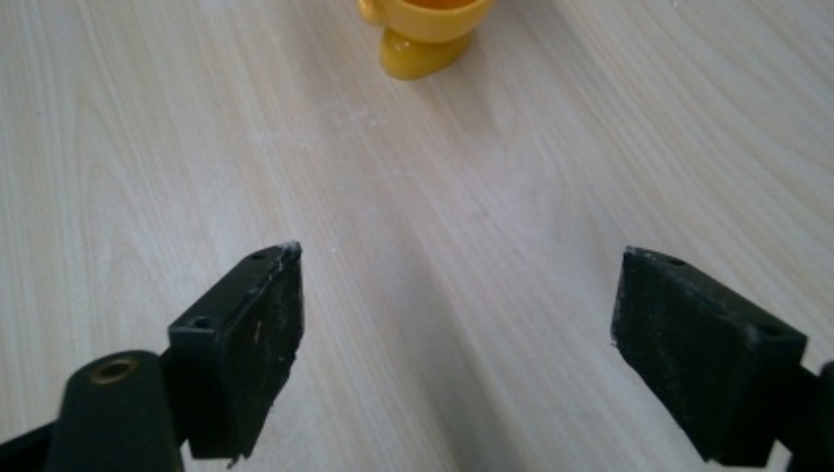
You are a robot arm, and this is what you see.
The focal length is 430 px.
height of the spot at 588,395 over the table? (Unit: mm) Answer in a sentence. Its height is 0 mm.
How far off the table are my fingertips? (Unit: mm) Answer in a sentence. I'd estimate 68 mm.
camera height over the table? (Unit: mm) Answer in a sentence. It's 177 mm up.
